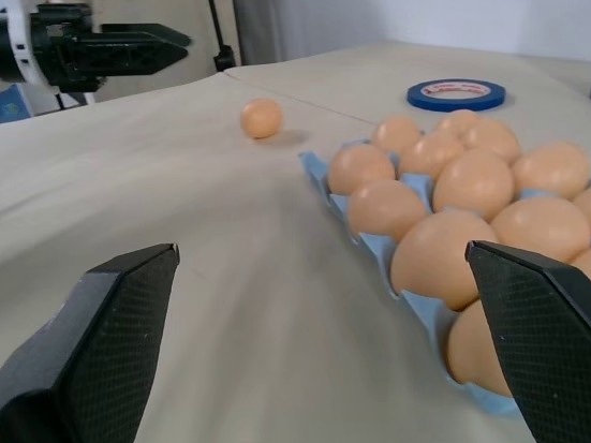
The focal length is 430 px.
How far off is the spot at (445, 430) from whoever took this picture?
About 153 millimetres from the camera.
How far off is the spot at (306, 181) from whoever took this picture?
About 356 millimetres from the camera.
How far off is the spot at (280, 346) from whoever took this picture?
About 200 millimetres from the camera.
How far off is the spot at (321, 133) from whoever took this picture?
About 463 millimetres from the camera.
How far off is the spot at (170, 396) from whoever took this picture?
About 182 millimetres from the camera.
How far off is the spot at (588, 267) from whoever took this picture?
About 169 millimetres from the camera.
